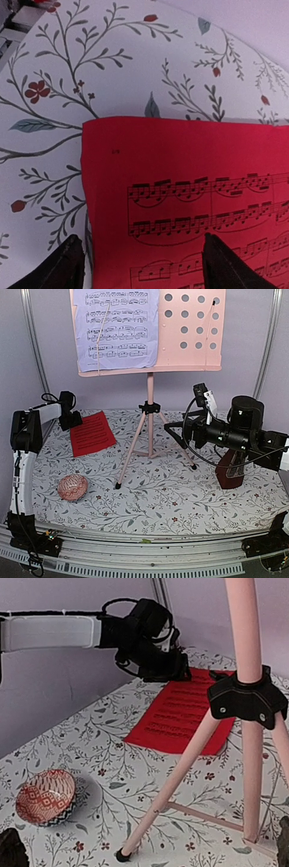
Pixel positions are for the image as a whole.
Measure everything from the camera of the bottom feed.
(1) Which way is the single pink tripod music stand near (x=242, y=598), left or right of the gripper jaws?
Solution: right
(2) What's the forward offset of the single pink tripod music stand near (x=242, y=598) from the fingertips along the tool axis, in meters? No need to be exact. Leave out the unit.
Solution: 0.12
